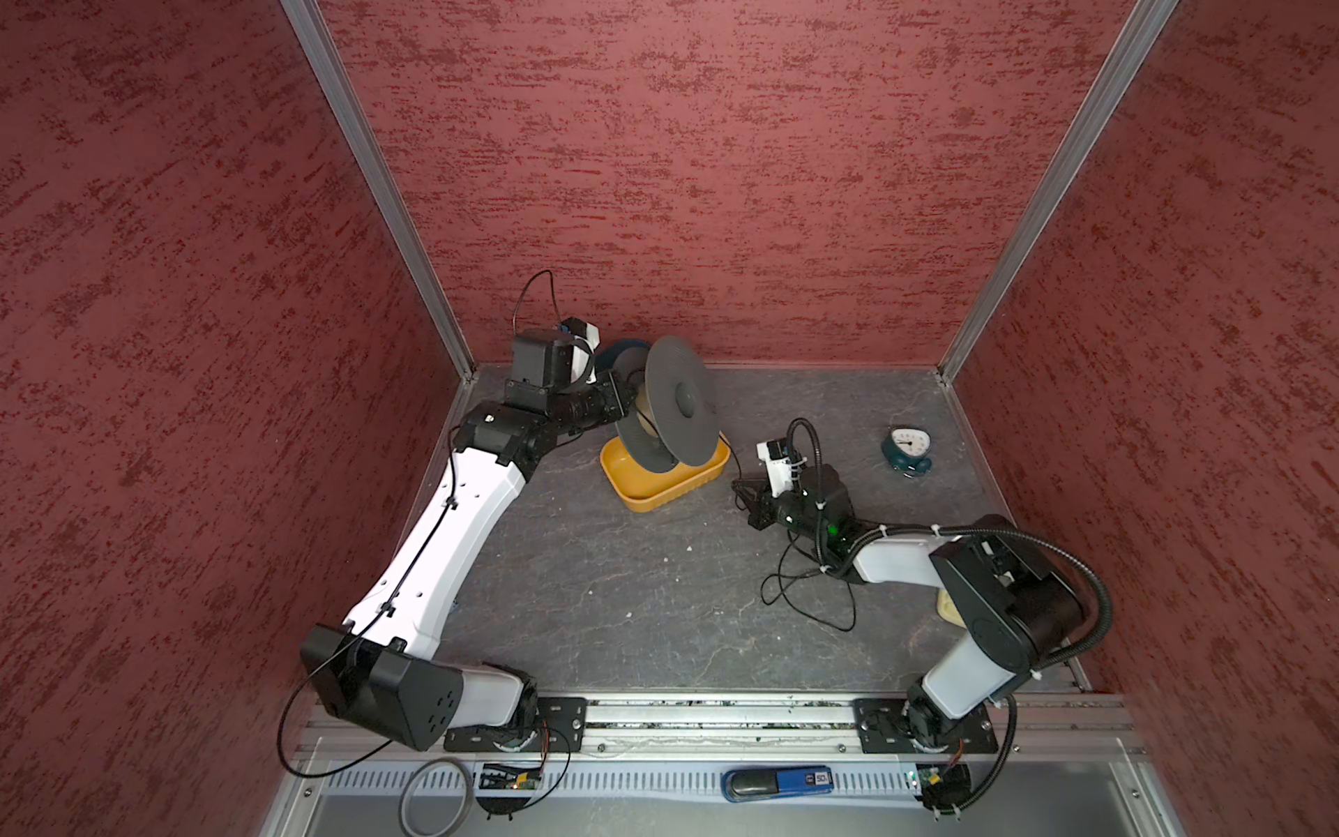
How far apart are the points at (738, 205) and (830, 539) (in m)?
0.615
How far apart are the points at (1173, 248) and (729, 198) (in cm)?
65.9
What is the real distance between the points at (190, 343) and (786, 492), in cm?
80.0
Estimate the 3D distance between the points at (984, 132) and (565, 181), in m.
0.722
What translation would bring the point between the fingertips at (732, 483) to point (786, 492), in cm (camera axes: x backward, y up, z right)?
8.0, -0.5, 8.1
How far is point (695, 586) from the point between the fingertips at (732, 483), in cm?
19.5
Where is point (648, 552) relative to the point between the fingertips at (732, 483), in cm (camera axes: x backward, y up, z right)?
-3.2, -13.3, -15.3
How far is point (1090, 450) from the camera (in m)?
0.841
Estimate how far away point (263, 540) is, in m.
0.680
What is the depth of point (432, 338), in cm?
114.4
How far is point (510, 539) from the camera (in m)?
0.954
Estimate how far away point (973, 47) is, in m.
0.753
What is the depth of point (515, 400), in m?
0.556
